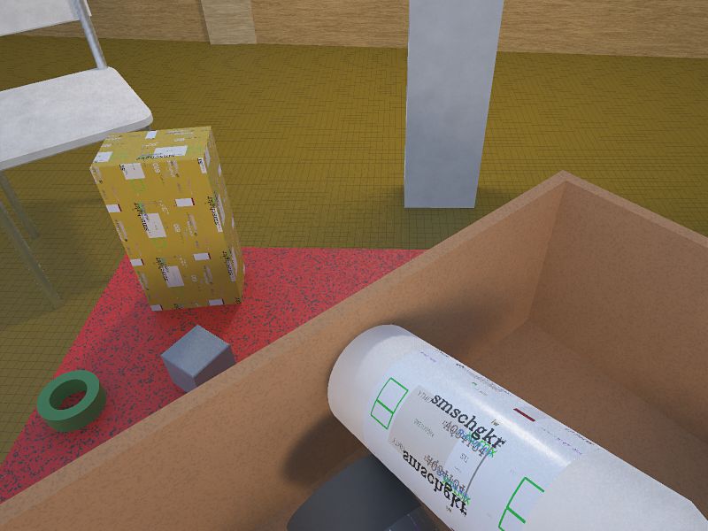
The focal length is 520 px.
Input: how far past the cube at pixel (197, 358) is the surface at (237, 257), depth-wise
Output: About 107 millimetres.
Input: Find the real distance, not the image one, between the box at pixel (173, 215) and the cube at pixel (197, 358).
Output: About 134 millimetres.
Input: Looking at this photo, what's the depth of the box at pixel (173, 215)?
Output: About 481 millimetres.
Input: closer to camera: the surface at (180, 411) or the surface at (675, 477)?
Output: The surface at (180, 411).
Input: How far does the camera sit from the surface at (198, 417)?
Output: About 281 millimetres.
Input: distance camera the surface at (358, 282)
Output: About 583 millimetres.
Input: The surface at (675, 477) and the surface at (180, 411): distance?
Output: About 376 millimetres.
